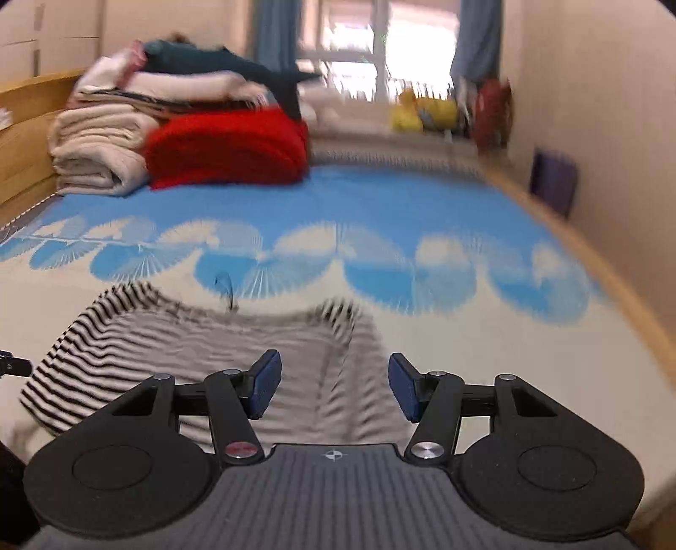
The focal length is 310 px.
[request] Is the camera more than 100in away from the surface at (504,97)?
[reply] No
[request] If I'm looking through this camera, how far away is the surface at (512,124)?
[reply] About 1.161m
